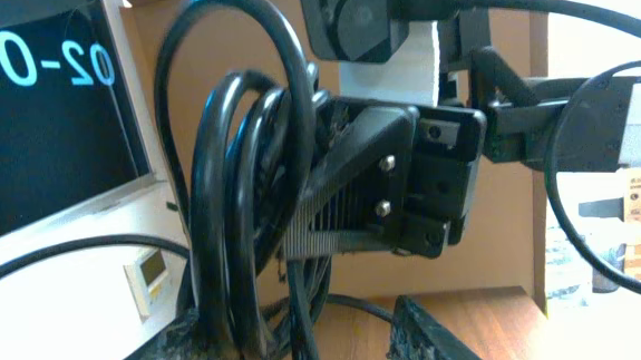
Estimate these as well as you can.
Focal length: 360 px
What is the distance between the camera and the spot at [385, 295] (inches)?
35.5 in.
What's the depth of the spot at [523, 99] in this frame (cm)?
22.1 cm.
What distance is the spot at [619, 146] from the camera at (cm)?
22.3 cm.
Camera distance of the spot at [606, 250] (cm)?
203.5 cm.
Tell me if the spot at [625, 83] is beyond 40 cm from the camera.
Nope.
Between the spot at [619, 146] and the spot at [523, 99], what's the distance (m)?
0.067 m.
